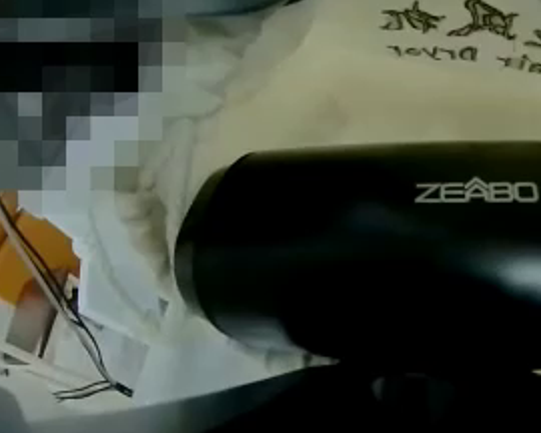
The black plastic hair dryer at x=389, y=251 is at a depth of 7.4 centimeters.
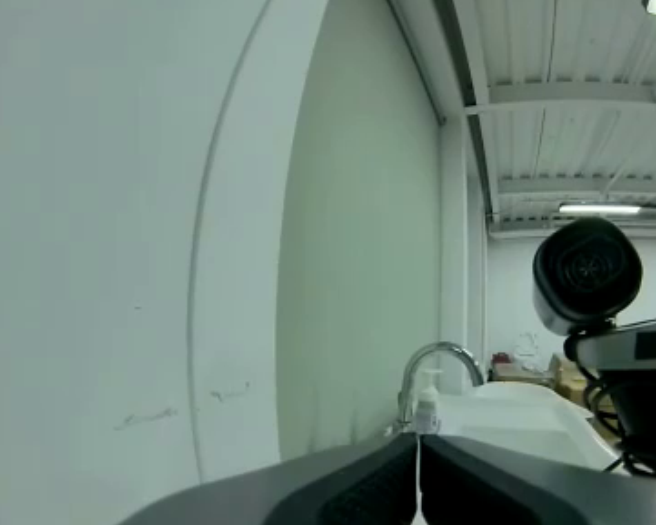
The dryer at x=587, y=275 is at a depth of 11.9 centimeters.
